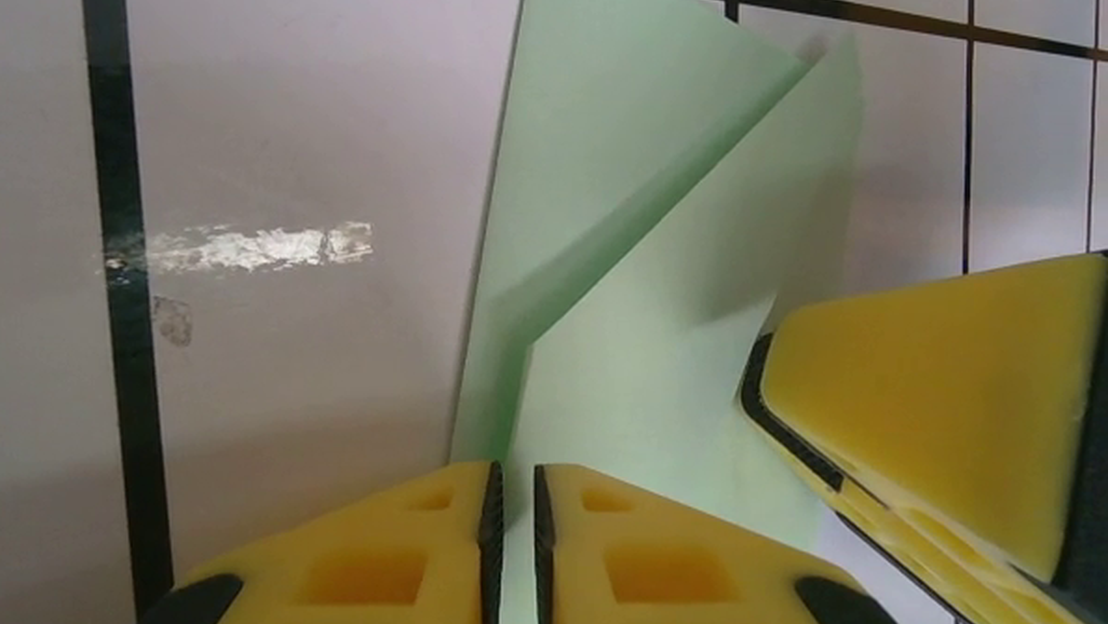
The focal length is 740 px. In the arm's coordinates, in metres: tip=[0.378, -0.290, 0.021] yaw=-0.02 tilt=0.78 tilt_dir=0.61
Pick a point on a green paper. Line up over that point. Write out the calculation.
Green paper: at (637, 84)
Going straight down, the gripper lands at: (472, 472)
Offset right in the picture ≈ 0.031 m
Offset up in the picture ≈ 0.056 m
Picture right, in the arm's axes = (cos(yaw), sin(yaw)) = (cos(-0.02), sin(-0.02)) = (1.000, -0.020)
Picture up, in the arm's axes = (-sin(yaw), cos(yaw)) = (0.020, 1.000)
Move = offset right × picture right + offset up × picture up = 0.031 × (1.000, -0.020) + 0.056 × (0.020, 1.000) = (0.032, 0.055) m
Goal = tip + move = (0.378, -0.290) + (0.032, 0.055) = (0.410, -0.235) m
Length of the move = √(0.032² + 0.055²) = 0.064 m
Already lined up (within 0.02 m)? 0.064 ≥ 0.02, so no
